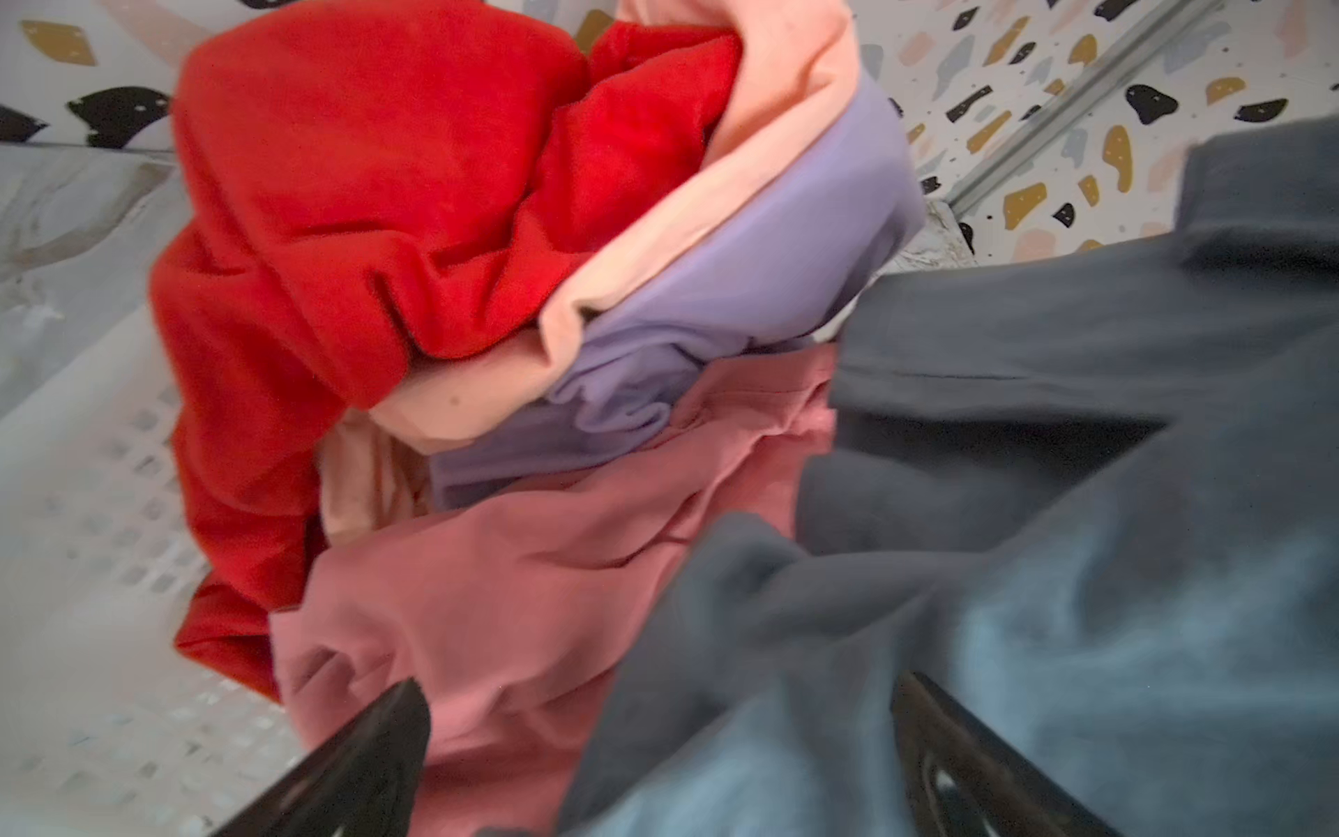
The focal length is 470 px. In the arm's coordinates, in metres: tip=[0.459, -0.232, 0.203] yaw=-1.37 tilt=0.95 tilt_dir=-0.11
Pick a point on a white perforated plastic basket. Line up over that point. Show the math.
White perforated plastic basket: at (141, 745)
Going straight down, the gripper lands at: (592, 697)
Gap right in the image ≈ -0.149 m
Gap up in the image ≈ -0.018 m
Image right, in the arm's axes = (cos(yaw), sin(yaw)) = (cos(-1.37), sin(-1.37)) = (0.199, -0.980)
Image up, in the arm's axes = (-sin(yaw), cos(yaw)) = (0.980, 0.199)
Move = gap right * image right + gap up * image up = -0.149 * (0.199, -0.980) + (-0.018) * (0.980, 0.199) = (-0.047, 0.142) m
Target = tip + move = (0.459, -0.232) + (-0.047, 0.142) = (0.412, -0.090) m
Distance to move = sqrt((-0.047)^2 + 0.142^2) = 0.150 m
Lined up before moving (within 0.02 m)? 0.150 >= 0.02, so no
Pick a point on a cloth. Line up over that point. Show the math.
Cloth: at (415, 187)
Going straight down, the gripper lands at: (592, 697)
Gap right in the image ≈ -0.071 m
Gap up in the image ≈ 0.142 m
Image right, in the arm's axes = (cos(yaw), sin(yaw)) = (cos(-1.37), sin(-1.37)) = (0.199, -0.980)
Image up, in the arm's axes = (-sin(yaw), cos(yaw)) = (0.980, 0.199)
Move = gap right * image right + gap up * image up = -0.071 * (0.199, -0.980) + 0.142 * (0.980, 0.199) = (0.125, 0.098) m
Target = tip + move = (0.459, -0.232) + (0.125, 0.098) = (0.584, -0.134) m
Distance to move = sqrt(0.125^2 + 0.098^2) = 0.159 m
Lined up before moving (within 0.02 m)? 0.159 >= 0.02, so no
